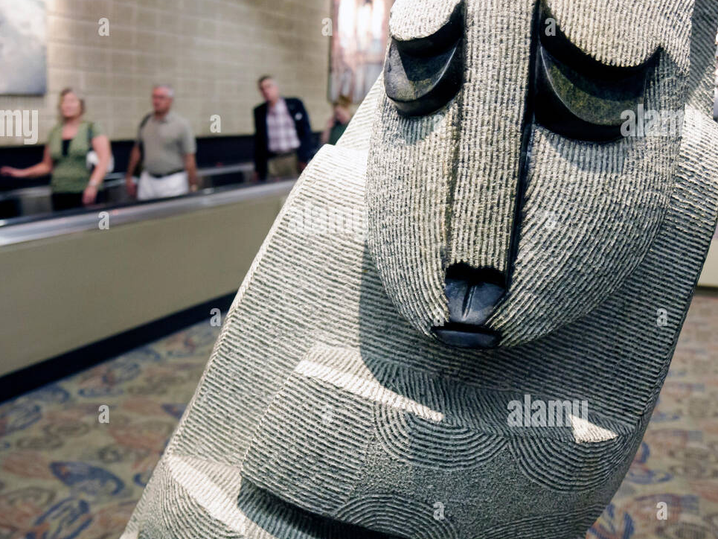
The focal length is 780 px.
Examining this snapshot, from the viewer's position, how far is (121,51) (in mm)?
8857

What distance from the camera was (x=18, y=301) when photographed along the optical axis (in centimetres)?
435

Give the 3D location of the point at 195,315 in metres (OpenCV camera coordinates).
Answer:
(-1.30, 0.36, 6.19)

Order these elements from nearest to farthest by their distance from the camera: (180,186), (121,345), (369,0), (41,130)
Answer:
(121,345)
(180,186)
(41,130)
(369,0)

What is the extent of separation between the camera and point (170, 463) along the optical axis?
1771mm

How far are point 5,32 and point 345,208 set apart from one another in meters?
6.67

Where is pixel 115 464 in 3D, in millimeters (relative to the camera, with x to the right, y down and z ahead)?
(-1158, 926, 3702)

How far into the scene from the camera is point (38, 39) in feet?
24.5

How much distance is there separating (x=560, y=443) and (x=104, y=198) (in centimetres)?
486

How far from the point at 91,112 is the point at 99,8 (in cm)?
111

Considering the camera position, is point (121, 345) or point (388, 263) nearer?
point (388, 263)

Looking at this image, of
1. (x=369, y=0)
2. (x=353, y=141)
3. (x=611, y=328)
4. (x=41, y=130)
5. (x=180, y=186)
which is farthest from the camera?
(x=369, y=0)

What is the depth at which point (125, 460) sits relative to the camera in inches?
147

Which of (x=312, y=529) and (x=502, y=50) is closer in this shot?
(x=502, y=50)

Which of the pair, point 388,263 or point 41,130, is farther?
point 41,130

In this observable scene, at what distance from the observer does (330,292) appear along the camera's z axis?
5.27 ft

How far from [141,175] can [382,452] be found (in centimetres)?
540

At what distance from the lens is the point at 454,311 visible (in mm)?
1279

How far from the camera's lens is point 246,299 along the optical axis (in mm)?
1678

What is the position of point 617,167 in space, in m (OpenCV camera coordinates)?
(0.40, -0.16, 1.24)

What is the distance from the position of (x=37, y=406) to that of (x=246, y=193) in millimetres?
2773

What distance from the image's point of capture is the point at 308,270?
163 centimetres

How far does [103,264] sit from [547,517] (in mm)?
3943
